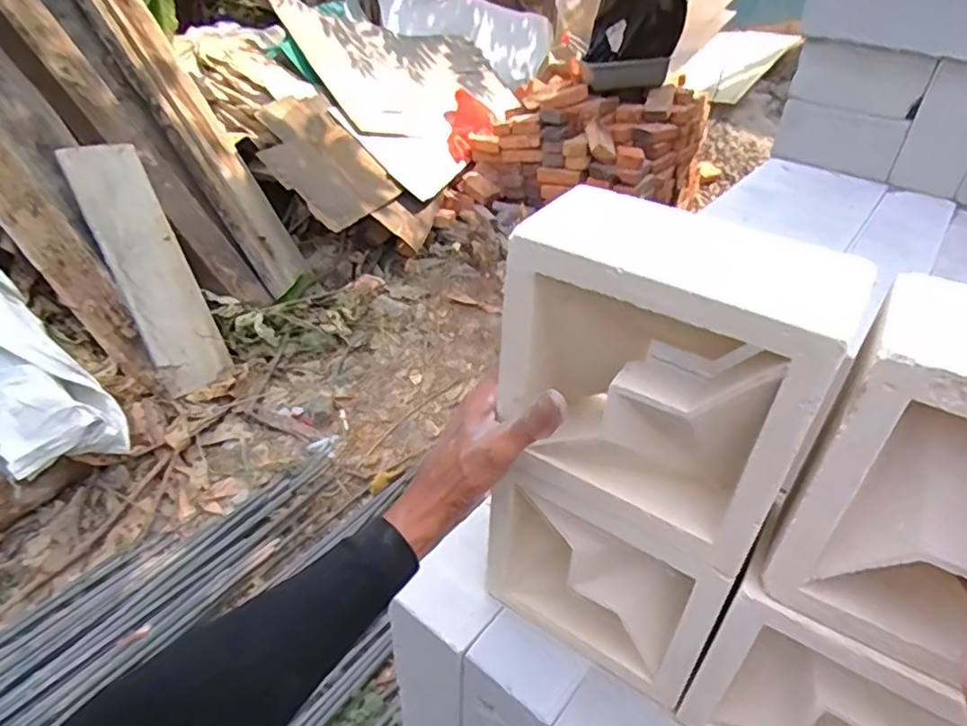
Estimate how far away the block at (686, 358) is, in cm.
42.2
